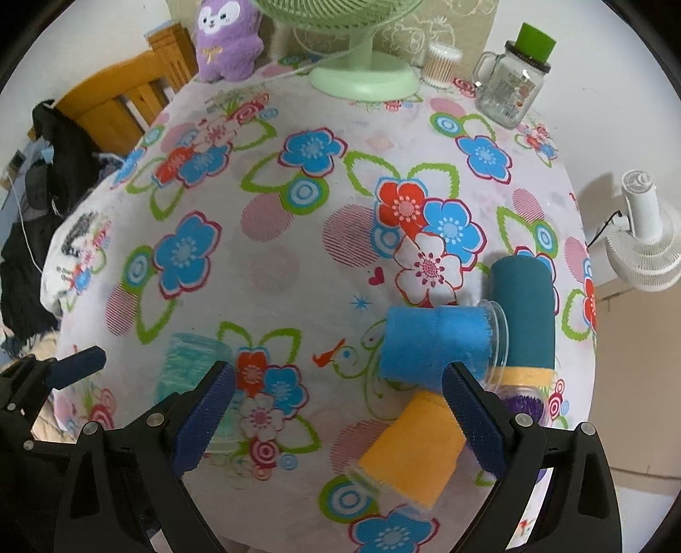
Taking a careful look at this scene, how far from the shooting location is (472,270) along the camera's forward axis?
226 mm

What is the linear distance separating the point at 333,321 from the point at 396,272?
7.0 centimetres

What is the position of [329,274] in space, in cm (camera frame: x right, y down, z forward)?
(-0.8, -1.4, 22.6)

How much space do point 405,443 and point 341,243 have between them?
0.561ft

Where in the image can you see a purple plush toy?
(227, 41)

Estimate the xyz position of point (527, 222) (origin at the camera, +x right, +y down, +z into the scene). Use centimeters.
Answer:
(22.3, -8.1, 24.2)

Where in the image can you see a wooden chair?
(124, 106)

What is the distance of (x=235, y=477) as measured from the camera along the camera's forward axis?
178 mm

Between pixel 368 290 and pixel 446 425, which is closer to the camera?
pixel 446 425

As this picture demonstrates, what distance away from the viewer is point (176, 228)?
0.24 metres

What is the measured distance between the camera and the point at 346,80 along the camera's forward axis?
284 millimetres

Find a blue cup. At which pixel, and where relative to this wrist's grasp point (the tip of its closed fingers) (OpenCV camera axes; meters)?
(438, 345), offset (0.061, -0.003, 0.023)

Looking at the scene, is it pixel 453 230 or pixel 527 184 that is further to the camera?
pixel 527 184

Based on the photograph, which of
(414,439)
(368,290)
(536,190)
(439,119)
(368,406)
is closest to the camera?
(414,439)

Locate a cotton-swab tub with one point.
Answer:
(442,64)

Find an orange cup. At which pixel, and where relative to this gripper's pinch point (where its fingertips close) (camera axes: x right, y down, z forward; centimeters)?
(413, 451), offset (4.5, 6.3, 0.7)

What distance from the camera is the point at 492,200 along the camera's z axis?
248 mm

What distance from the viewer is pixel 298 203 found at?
246 millimetres

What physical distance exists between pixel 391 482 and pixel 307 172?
0.924 ft

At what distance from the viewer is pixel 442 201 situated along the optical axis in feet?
0.81

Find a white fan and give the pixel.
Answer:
(644,238)

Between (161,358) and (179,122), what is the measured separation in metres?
0.35

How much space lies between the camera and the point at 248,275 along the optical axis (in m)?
0.23
